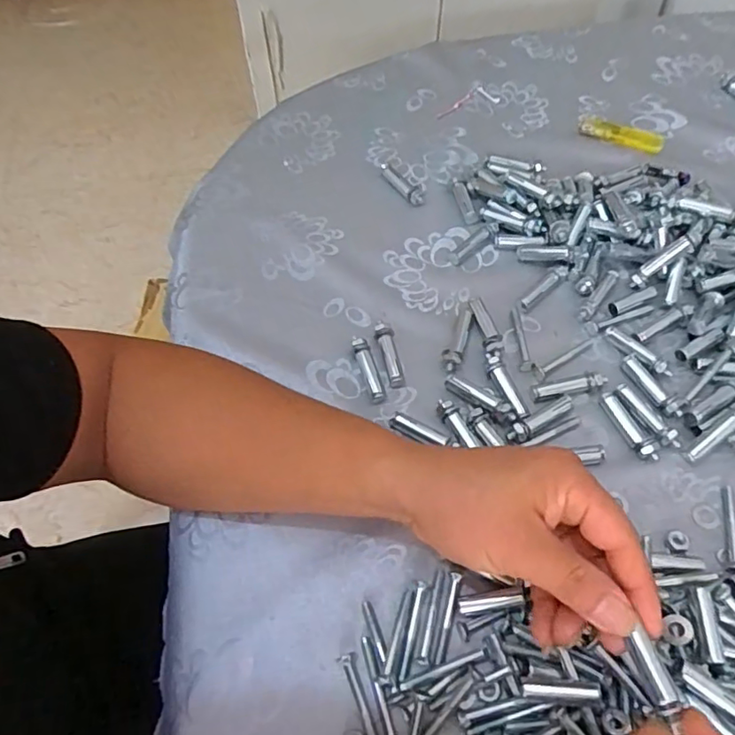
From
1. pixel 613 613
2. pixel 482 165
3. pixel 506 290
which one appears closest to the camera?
pixel 613 613

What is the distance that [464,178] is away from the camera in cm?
52.3

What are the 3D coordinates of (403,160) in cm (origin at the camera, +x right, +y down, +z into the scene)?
(3.4, -19.5, 53.4)

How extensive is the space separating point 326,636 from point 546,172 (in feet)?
1.410

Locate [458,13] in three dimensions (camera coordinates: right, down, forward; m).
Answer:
(0.192, -0.750, 1.199)

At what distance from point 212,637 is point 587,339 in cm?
33.5

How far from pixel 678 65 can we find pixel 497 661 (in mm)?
618

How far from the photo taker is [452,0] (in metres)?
1.176

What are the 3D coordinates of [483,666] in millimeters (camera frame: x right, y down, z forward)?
(67, 172, 326)

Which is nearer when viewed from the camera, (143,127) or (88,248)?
(88,248)

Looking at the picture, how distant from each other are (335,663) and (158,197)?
4.787 ft

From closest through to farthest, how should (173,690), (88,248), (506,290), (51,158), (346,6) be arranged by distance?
(173,690)
(506,290)
(346,6)
(88,248)
(51,158)

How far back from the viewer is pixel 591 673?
311 mm

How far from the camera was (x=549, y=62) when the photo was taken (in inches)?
24.00

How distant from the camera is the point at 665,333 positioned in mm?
439

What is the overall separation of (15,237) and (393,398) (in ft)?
4.806

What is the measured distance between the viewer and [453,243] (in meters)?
0.490

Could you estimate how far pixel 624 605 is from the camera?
264mm

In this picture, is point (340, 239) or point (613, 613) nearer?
point (613, 613)

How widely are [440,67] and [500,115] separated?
0.313 ft

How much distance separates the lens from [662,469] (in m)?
0.387

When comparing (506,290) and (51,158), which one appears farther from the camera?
(51,158)

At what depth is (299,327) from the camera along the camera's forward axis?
17.74 inches
